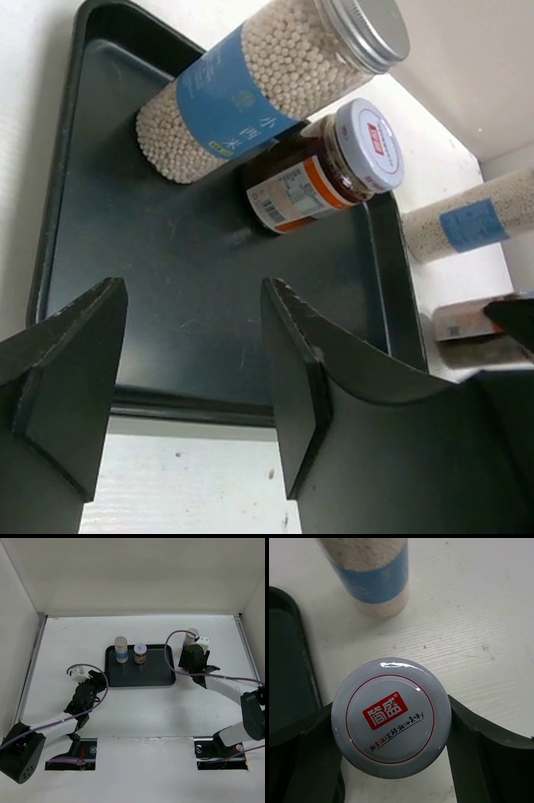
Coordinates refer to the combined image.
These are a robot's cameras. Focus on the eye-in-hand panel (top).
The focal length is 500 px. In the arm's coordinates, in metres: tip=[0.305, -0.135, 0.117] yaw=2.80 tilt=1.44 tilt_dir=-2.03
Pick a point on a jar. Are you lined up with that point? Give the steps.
Jar: at (320, 181)
Spot straight below the gripper: (29, 359)
Error right in the image ≈ 0.136 m
Error up in the image ≈ 0.124 m
Image right, in the arm's axes = (cos(yaw), sin(yaw)) = (cos(2.80), sin(2.80)) = (-0.942, 0.335)
Image up, in the arm's axes = (-sin(yaw), cos(yaw)) = (-0.335, -0.942)
Move = error right * image right + error up * image up = 0.136 * (-0.942, 0.335) + 0.124 * (-0.335, -0.942) = (-0.170, -0.071) m
Target = tip + move = (0.305, -0.135) + (-0.170, -0.071) = (0.135, -0.206) m
Distance to move = sqrt((-0.170)^2 + (-0.071)^2) = 0.184 m
Lined up (within 0.02 m)? 0.184 >= 0.02, so no
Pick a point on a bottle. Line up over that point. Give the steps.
Bottle: at (255, 85)
Spot straight below the gripper: (29, 359)
Error right in the image ≈ 0.047 m
Error up in the image ≈ 0.123 m
Image right, in the arm's axes = (cos(yaw), sin(yaw)) = (cos(2.80), sin(2.80)) = (-0.942, 0.335)
Image up, in the arm's axes = (-sin(yaw), cos(yaw)) = (-0.335, -0.942)
Move = error right * image right + error up * image up = 0.047 * (-0.942, 0.335) + 0.123 * (-0.335, -0.942) = (-0.085, -0.100) m
Target = tip + move = (0.305, -0.135) + (-0.085, -0.100) = (0.220, -0.235) m
Distance to move = sqrt((-0.085)^2 + (-0.100)^2) = 0.131 m
Lined up to begin with (within 0.02 m)? 0.131 >= 0.02, so no
